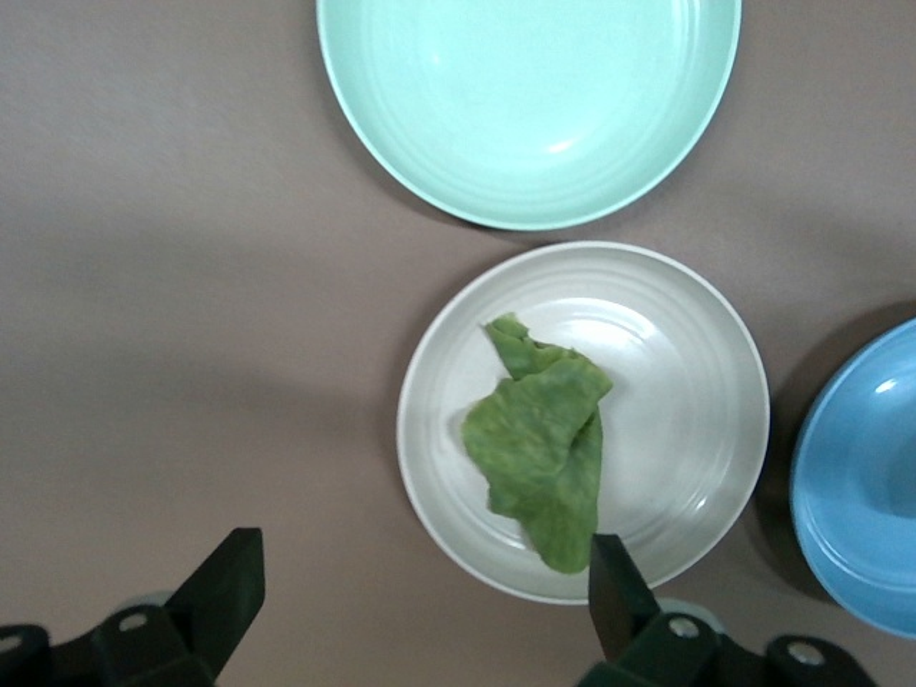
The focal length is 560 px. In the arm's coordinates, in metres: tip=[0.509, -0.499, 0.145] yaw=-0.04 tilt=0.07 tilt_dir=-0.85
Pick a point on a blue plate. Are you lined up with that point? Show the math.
Blue plate: at (853, 471)
Spot straight below the gripper: (431, 430)
Offset right in the picture ≈ 0.248 m
Offset up in the picture ≈ -0.035 m
Picture right, in the arm's axes = (cos(yaw), sin(yaw)) = (cos(-0.04), sin(-0.04)) = (0.999, -0.040)
Picture up, in the arm's axes = (-sin(yaw), cos(yaw)) = (0.040, 0.999)
Move = offset right × picture right + offset up × picture up = 0.248 × (0.999, -0.040) + (-0.035) × (0.040, 0.999) = (0.246, -0.045) m
Goal = tip + move = (0.509, -0.499) + (0.246, -0.045) = (0.755, -0.544) m
Length of the move = √(0.246² + (-0.045)²) = 0.250 m
Lined up (within 0.02 m)? 0.250 ≥ 0.02, so no
